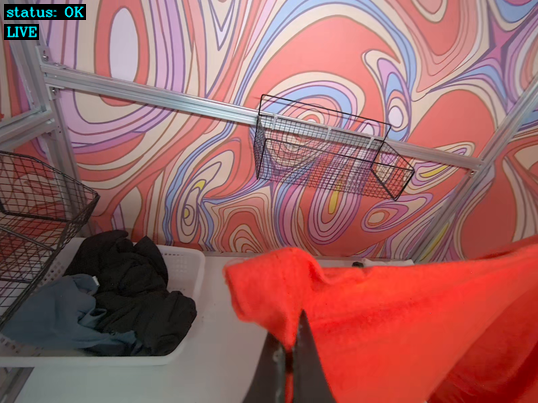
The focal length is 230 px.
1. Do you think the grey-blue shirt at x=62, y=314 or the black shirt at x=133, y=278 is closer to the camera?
the grey-blue shirt
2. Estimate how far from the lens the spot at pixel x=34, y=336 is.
45.1cm
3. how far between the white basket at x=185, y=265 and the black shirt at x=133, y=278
13.0cm
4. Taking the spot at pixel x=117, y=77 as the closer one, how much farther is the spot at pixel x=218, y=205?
20.9cm
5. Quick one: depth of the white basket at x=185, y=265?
64.7cm
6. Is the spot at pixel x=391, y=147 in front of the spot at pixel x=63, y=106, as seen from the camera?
no
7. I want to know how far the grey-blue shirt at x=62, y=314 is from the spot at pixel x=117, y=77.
46.9cm
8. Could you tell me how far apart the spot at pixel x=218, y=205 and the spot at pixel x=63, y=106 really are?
41.4cm
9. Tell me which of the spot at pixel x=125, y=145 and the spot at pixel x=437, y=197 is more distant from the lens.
the spot at pixel x=437, y=197
